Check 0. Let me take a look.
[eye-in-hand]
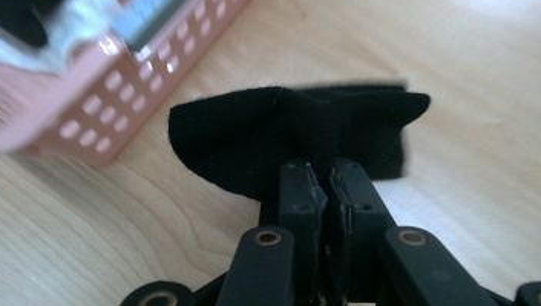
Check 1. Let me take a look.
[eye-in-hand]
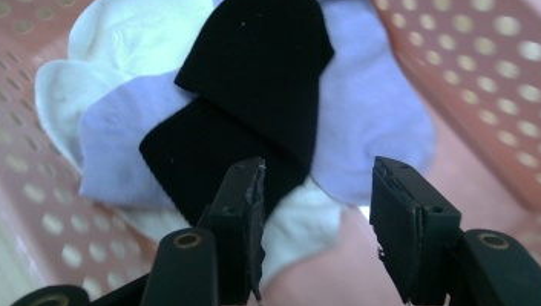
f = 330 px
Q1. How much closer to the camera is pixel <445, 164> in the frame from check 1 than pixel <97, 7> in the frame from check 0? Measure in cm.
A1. 3.0

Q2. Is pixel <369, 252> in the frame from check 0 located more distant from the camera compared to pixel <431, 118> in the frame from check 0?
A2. no

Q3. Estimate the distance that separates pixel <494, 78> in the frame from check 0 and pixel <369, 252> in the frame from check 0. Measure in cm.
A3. 19.6

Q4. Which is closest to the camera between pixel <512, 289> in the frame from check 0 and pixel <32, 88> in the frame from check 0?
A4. pixel <512, 289> in the frame from check 0

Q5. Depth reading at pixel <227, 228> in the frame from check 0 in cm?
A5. 20.0

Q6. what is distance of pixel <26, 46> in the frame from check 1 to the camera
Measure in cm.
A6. 21.7

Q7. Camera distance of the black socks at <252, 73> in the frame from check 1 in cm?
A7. 18.3

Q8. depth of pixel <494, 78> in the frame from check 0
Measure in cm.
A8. 21.0

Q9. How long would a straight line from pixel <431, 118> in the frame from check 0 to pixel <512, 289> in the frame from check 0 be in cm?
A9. 11.2

